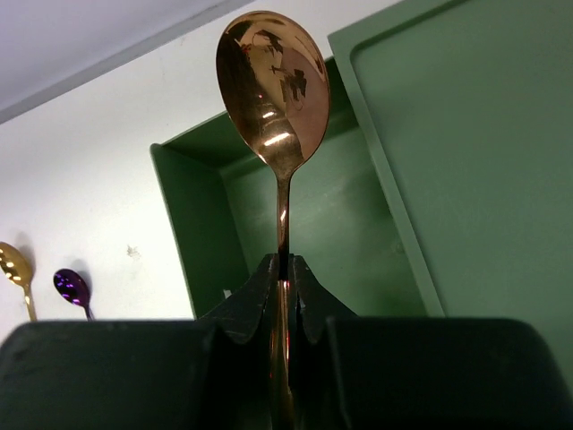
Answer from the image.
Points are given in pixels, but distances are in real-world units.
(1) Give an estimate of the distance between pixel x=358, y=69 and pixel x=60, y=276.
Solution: It comes to 445 millimetres.
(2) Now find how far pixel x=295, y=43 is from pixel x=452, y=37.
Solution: About 65 millimetres.
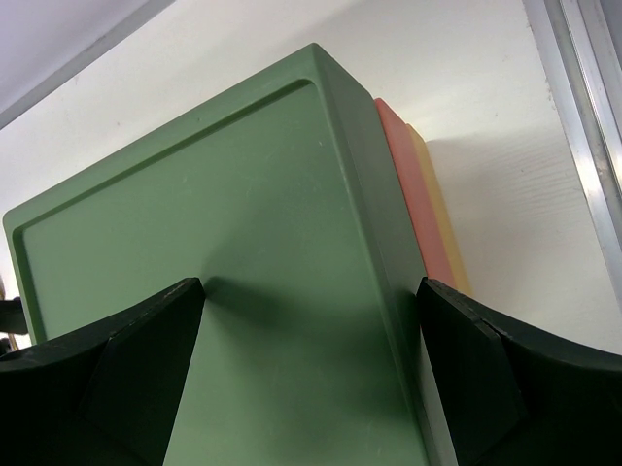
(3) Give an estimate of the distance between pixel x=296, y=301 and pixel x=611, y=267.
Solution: It comes to 258 millimetres.
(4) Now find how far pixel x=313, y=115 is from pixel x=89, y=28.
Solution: About 508 millimetres.
